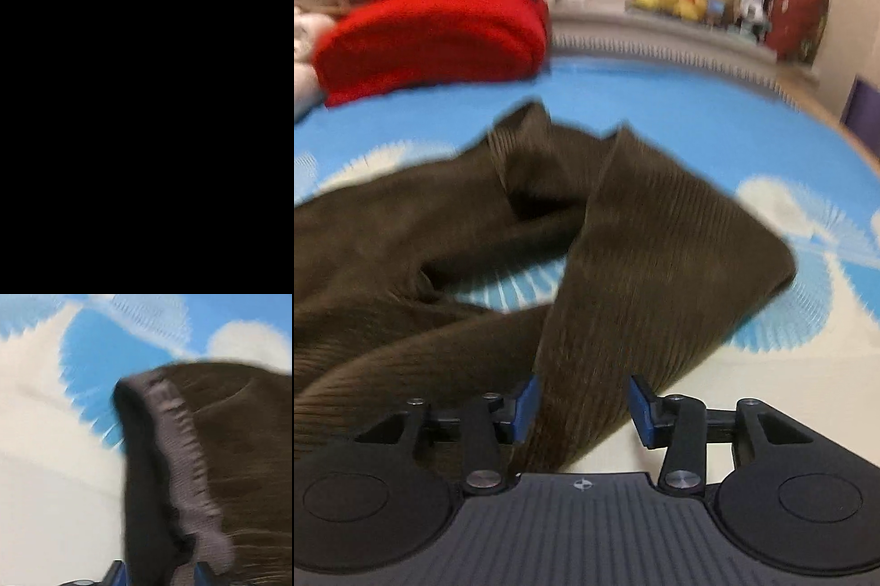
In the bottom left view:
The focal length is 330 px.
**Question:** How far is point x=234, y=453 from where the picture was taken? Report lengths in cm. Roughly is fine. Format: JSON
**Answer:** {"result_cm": 30}

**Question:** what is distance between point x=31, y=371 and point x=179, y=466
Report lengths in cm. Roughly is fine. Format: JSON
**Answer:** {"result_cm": 16}

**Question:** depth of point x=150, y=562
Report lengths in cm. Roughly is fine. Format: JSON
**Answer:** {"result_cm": 24}

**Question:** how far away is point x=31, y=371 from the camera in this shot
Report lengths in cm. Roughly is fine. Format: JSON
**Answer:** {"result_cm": 29}

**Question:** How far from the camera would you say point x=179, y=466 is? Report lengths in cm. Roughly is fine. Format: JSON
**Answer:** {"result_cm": 28}

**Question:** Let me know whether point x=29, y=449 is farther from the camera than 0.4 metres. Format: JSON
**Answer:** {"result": false}

